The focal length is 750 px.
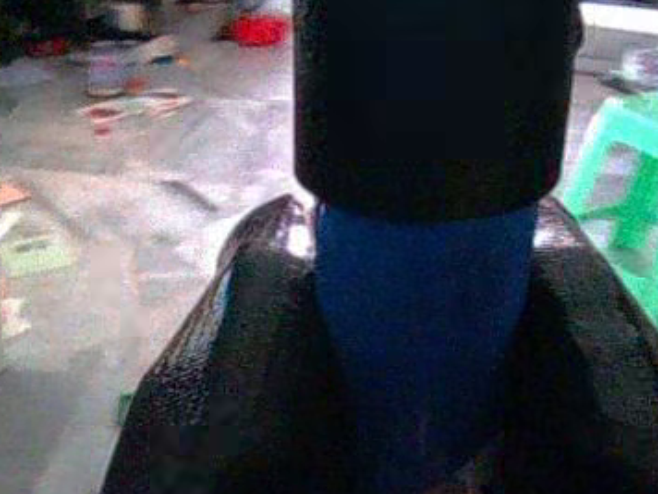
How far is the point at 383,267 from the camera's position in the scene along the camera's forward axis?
2.47 inches

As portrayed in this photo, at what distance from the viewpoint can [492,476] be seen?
0.079m

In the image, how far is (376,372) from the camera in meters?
0.068

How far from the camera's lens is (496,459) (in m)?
0.078

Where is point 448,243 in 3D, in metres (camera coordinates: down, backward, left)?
(0.000, -0.061, -0.010)

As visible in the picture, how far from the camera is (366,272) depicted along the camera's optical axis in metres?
0.064

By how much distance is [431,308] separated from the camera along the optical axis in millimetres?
64

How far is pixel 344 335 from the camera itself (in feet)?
0.224

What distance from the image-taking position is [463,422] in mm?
72

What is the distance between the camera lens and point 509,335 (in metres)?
0.070
